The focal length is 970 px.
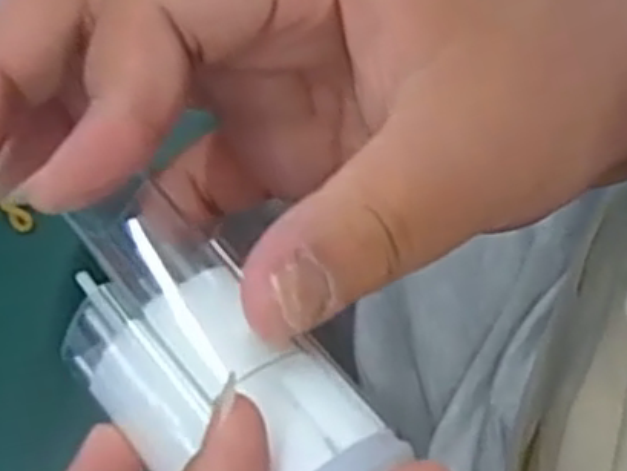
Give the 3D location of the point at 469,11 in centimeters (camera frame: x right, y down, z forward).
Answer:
(3.2, -4.6, 20.1)

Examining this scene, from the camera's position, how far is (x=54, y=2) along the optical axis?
20.7 cm

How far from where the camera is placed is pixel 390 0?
199 mm

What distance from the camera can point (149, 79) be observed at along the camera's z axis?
189mm

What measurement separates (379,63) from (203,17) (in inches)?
1.44

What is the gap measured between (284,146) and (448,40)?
62 mm

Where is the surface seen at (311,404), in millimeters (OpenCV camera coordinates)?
(0, 30, 171)

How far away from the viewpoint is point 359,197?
0.594 ft

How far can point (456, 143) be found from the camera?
0.19m

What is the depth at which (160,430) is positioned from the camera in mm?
175

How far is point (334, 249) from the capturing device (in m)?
0.17

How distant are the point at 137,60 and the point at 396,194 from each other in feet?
0.18

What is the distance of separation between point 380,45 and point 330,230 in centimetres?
4.7

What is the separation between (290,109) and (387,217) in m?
0.07

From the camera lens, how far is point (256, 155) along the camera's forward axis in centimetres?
25.2

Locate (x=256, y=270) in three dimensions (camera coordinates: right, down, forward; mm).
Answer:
(-10, 6, 170)

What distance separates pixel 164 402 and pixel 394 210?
0.05m

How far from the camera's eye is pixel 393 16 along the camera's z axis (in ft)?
0.65
